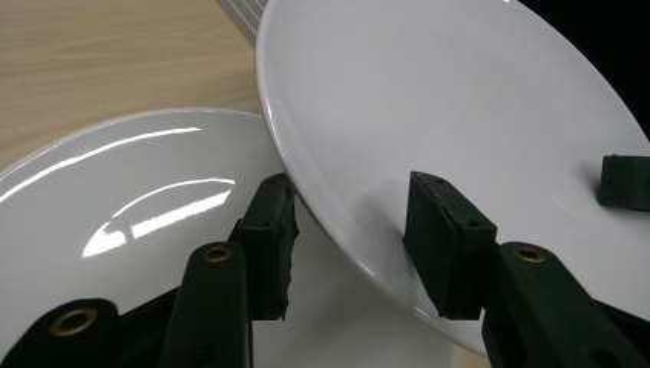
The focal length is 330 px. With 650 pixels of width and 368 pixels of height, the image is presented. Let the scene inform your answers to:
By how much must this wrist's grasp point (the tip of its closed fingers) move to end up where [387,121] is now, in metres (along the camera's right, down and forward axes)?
(0.016, -0.033, 0.023)

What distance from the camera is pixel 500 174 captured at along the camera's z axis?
0.155 m

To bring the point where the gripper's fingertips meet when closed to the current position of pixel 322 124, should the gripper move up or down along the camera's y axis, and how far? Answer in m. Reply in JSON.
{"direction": "up", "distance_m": 0.027}

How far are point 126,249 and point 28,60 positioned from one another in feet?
0.436

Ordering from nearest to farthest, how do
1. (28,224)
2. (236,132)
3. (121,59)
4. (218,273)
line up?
1. (218,273)
2. (28,224)
3. (236,132)
4. (121,59)

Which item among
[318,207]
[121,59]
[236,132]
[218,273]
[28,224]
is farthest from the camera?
[121,59]

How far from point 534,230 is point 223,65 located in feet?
0.709

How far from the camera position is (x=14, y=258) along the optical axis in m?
0.123

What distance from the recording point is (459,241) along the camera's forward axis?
7.2 centimetres

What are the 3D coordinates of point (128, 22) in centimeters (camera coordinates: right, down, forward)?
(-13.8, -11.3, 23.0)

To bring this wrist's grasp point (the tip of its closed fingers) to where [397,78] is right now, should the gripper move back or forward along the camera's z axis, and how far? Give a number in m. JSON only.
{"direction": "forward", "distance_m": 0.043}

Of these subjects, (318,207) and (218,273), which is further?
(318,207)

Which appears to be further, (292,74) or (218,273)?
(292,74)

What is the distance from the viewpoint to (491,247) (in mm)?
72

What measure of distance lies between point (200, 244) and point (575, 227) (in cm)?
17.1

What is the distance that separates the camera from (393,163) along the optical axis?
125 millimetres

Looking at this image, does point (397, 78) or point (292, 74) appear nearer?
point (292, 74)

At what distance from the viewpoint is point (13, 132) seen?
162 millimetres

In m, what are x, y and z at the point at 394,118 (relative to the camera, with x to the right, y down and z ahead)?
(0.029, -0.028, 0.141)

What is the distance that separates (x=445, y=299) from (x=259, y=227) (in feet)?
0.151

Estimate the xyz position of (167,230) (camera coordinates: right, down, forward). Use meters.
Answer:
(-0.075, 0.022, 0.157)

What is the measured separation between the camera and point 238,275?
0.211 feet

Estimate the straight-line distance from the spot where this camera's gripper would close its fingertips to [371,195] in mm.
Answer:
8

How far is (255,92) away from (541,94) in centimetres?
17.8

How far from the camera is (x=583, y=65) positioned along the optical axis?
0.188 m

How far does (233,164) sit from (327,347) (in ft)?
0.340

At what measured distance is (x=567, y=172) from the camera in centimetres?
16.8
